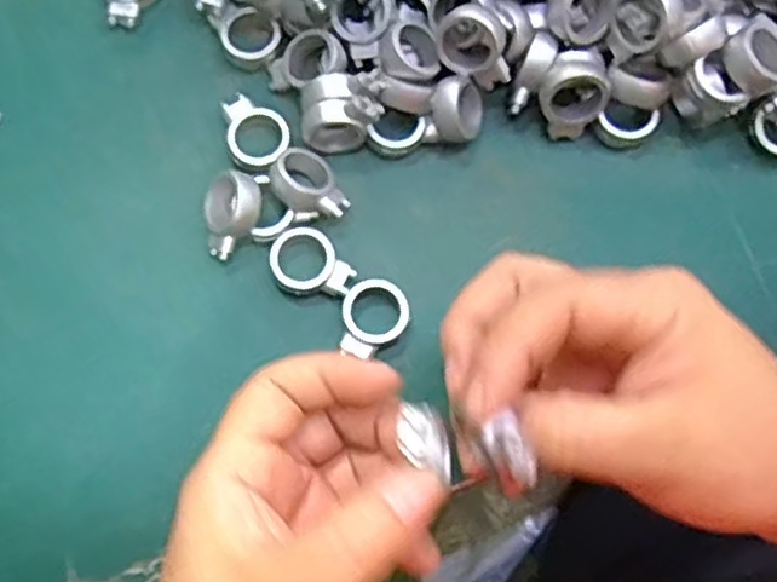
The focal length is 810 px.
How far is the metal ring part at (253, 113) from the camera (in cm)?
33.6
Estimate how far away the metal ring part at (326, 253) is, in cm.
32.3
